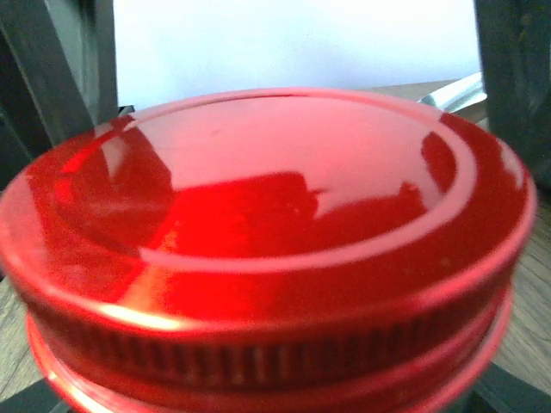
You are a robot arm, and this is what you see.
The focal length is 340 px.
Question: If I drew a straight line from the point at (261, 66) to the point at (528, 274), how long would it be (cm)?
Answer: 50.1cm.

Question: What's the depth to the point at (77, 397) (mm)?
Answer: 52mm.

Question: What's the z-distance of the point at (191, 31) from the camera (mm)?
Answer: 527mm.

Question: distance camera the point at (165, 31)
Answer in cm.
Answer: 52.2cm.

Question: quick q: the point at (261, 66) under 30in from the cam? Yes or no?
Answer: Yes.

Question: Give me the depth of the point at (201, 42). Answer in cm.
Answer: 53.7cm.

